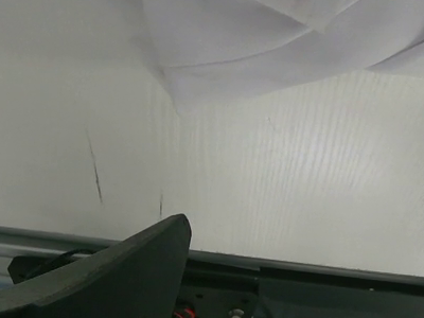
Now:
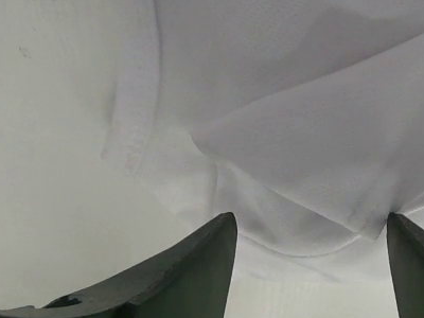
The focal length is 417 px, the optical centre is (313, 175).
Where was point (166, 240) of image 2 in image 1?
[139, 87]
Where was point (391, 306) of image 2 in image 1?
[354, 137]
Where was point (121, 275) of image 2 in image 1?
on the gripper
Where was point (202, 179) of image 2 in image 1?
out of view
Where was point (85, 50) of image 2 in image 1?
out of view
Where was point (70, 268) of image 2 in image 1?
[33, 148]
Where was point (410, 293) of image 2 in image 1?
on the gripper
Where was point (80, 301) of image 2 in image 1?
on the gripper
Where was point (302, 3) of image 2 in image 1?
out of view
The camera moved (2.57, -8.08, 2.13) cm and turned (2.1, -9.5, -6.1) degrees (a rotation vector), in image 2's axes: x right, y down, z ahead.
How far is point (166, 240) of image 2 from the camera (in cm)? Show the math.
In image 1: (139, 87)
Lens distortion: small
With the camera's turn undone = (139, 87) rotated by (-2.1, 9.5, 6.1) degrees = (225, 94)
Parallax in y = 94 - 240 = -146 px
Pixels from centre = 94 - 175 = -81 px
Depth = (focal length · move down - pixels from centre · move ahead) / parallax = (417 · (-8.08) - (-81) · 2.13) / (-146) = (-3369.36 - (-172.53)) / (-146) = -3196.83 / (-146) = 21.9 cm
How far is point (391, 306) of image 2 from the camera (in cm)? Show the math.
In image 1: (354, 137)
Lens distortion: small
With the camera's turn undone = (354, 137) rotated by (-2.1, 9.5, 6.1) degrees = (428, 160)
Parallax in y = 160 - 306 = -146 px
Pixels from centre = 160 - 175 = -15 px
Depth = (focal length · move down - pixels from centre · move ahead) / parallax = (417 · (-8.08) - (-15) · 2.13) / (-146) = (-3369.36 - (-31.95)) / (-146) = -3337.41 / (-146) = 22.9 cm
